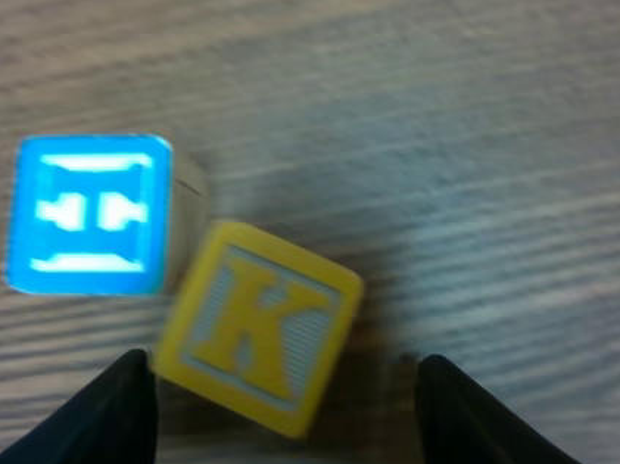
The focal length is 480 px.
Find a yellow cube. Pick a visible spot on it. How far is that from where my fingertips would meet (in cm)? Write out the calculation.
Where the fingertips would meet: at (299, 378), depth ≈ 9.5 cm
Yellow cube: at (254, 338), depth ≈ 8.4 cm
Ahead = object depth − fingertip depth = 8.4 − 9.5 = -1.1 cm
Right of the fingertips ≈ -0.8 cm
Down from the fingertips ≈ -1.1 cm
Straight-line distance = √(ahead² + right² + down²) = √((-1.1)² + (-0.8)² + (-1.1)²) = 1.7 cm
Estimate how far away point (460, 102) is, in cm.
12.0
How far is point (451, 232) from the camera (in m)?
0.115
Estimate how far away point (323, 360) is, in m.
0.083
